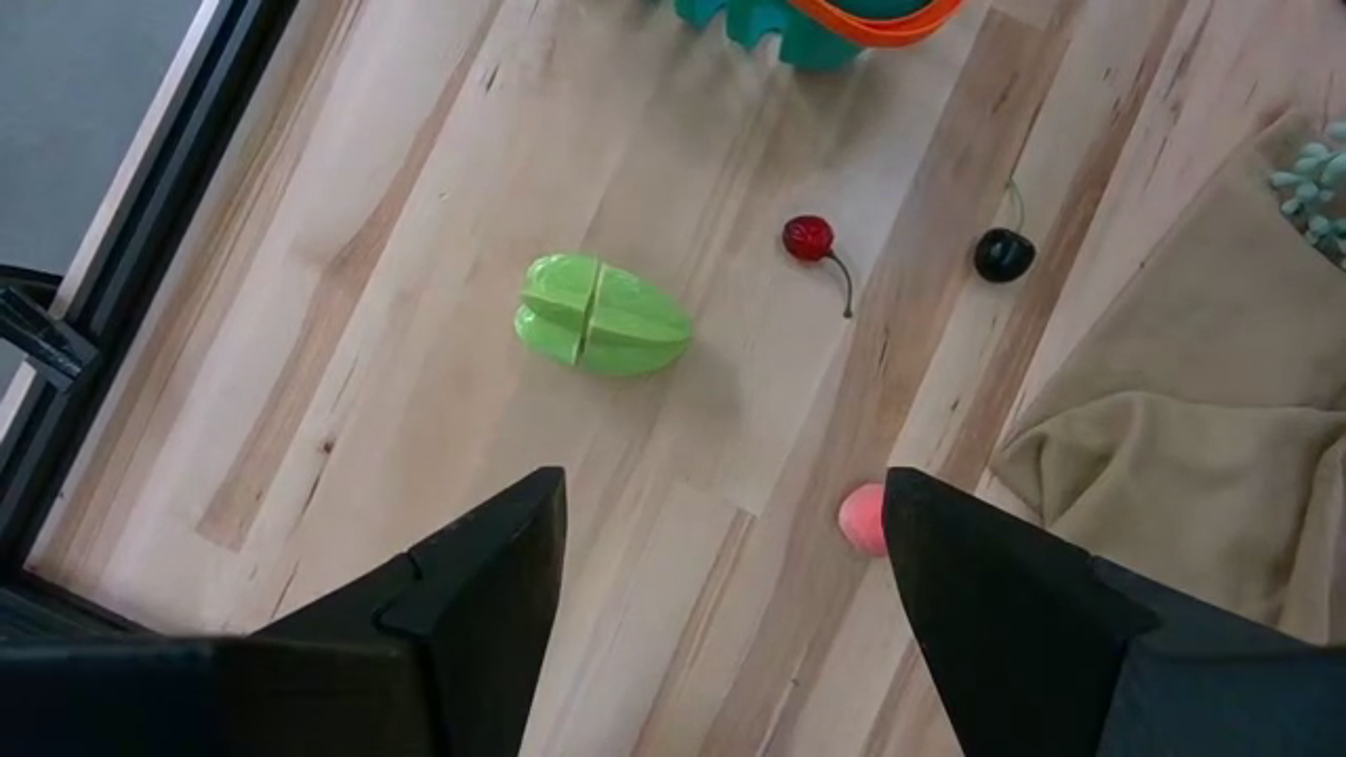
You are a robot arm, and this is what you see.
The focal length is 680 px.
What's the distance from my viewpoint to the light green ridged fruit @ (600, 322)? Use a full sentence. The estimated depth of the light green ridged fruit @ (600, 322) from the camera is 29.0 cm.
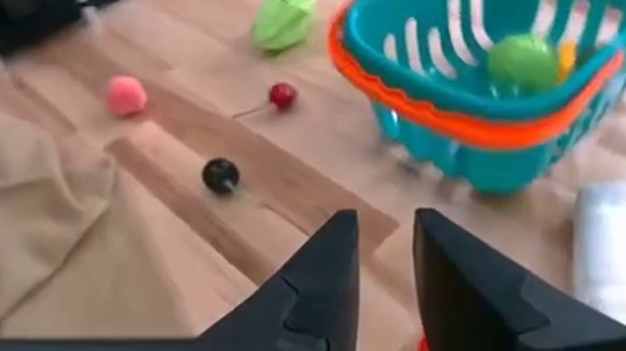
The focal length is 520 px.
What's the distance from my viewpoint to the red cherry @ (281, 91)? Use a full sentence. The estimated depth of the red cherry @ (281, 91) from the camera is 40.8 cm.
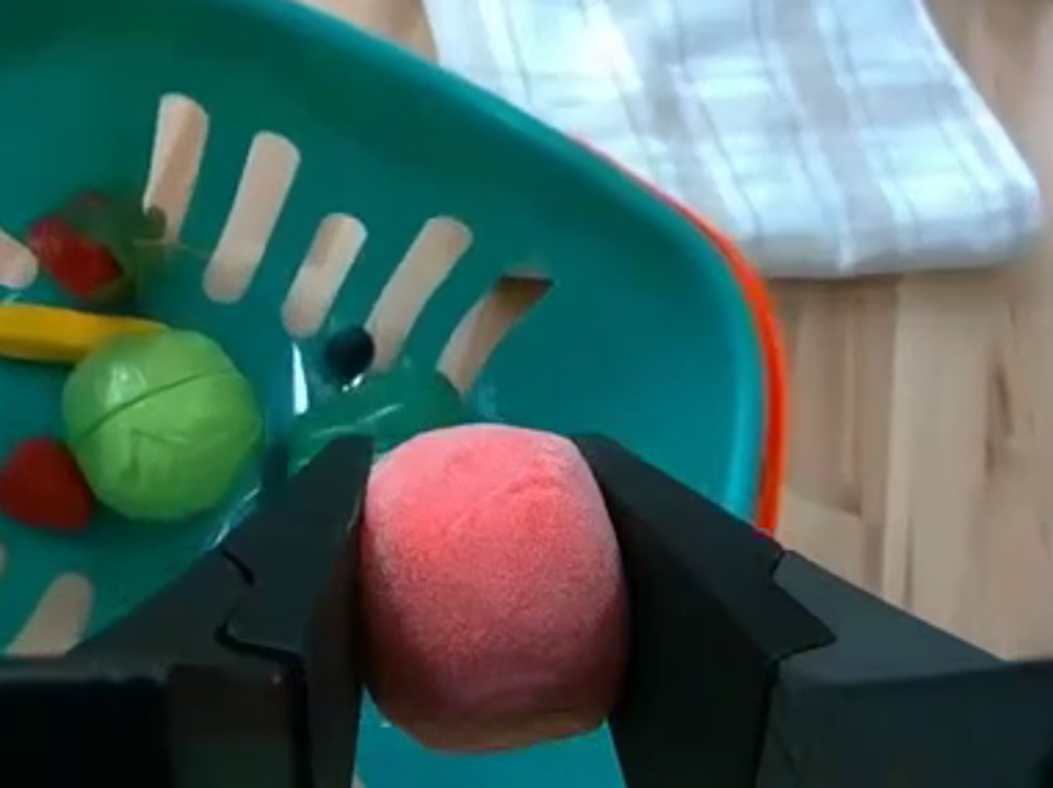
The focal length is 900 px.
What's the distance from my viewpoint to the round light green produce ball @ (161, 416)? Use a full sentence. The estimated depth of the round light green produce ball @ (161, 416) from the camera is 21.9 cm.
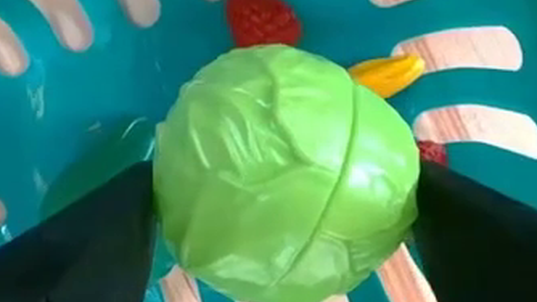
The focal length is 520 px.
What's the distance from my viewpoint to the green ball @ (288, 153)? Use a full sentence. The estimated depth of the green ball @ (288, 153) from the camera is 8.7 cm.
